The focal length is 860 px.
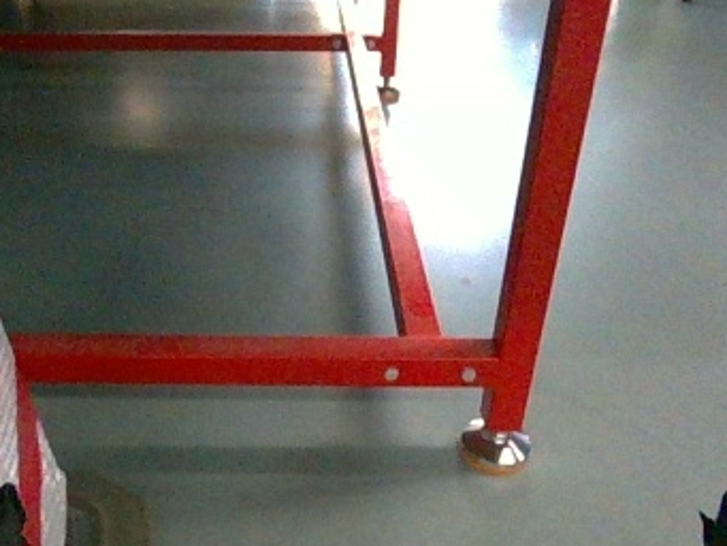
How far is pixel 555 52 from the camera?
74.2 centimetres

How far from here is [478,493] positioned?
3.043ft

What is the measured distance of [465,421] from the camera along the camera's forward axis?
40.75 inches

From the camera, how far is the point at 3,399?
2.034ft

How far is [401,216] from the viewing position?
3.926 feet

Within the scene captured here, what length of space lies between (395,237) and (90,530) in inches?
21.31

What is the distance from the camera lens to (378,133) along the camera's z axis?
149.3 centimetres

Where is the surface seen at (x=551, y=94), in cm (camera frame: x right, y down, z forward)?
(15.8, -15.1, 75.8)

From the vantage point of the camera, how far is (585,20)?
28.73 inches

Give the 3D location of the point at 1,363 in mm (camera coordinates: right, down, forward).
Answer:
(-277, 69, 630)

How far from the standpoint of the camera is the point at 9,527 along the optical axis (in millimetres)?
90

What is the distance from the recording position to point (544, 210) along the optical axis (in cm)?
81.6

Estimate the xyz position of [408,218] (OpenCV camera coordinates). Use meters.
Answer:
(0.059, -0.073, 1.191)

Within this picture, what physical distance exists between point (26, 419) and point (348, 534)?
1.162 ft
